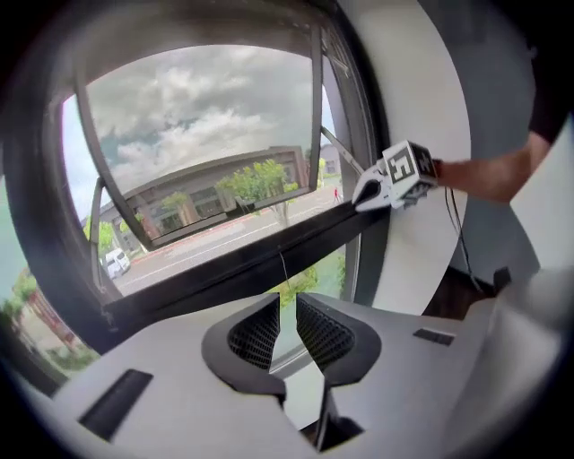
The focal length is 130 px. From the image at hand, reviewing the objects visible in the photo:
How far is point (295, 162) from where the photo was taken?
55.7cm

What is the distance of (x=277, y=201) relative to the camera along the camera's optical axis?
0.60 meters

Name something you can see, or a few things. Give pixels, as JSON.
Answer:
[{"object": "thin cord", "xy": [285, 272]}, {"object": "dark bar", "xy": [225, 272]}]

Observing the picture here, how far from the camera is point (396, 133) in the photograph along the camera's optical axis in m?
0.29

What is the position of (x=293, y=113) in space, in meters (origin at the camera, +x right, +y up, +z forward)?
(0.027, 0.450, 0.435)

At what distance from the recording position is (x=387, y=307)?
1.780ft

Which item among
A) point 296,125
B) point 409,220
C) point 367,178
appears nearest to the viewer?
point 367,178

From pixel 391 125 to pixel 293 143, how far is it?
361mm

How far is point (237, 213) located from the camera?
1.692ft

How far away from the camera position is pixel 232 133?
0.37m

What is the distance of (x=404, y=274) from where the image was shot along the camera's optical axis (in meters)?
0.43

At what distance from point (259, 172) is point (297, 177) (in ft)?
0.61

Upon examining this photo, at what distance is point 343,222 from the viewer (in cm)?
35.7

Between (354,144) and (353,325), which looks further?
(354,144)

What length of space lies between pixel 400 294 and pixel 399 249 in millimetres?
228

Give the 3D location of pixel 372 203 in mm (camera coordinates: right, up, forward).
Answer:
(196, 59, 278)
